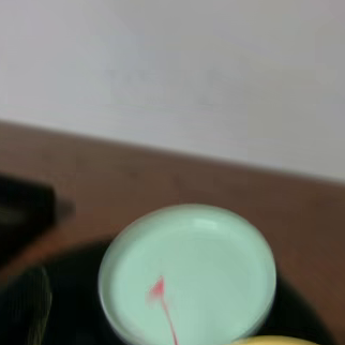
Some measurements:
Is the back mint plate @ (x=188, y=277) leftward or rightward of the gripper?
Left
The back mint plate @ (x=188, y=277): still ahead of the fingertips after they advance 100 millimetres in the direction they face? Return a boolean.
True
